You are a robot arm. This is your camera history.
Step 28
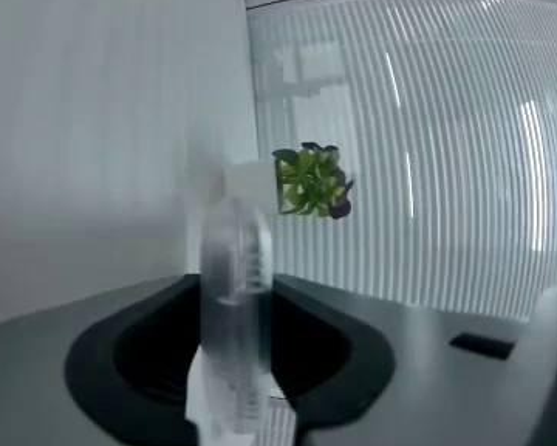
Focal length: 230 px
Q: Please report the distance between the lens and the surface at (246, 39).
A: 43.2 cm.
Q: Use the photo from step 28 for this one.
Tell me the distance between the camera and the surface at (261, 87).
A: 47.6 cm.
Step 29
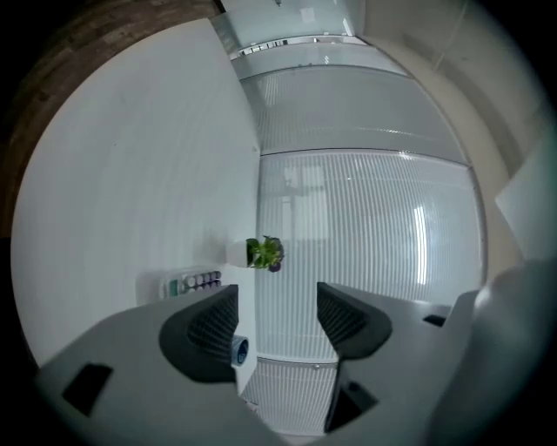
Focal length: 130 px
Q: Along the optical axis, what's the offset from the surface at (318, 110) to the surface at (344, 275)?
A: -12.7 cm.
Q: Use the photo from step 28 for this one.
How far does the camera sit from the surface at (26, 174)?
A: 6.4 cm.
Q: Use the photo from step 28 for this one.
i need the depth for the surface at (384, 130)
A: 46.4 cm.
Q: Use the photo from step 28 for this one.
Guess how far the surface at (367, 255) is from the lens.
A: 51.5 cm.
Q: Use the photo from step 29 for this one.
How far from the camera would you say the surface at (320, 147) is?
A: 57.9 cm.
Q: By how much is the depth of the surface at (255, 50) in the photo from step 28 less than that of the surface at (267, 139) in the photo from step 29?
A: 18.5 cm.
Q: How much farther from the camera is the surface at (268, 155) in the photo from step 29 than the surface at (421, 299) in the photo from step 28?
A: 11.5 cm.
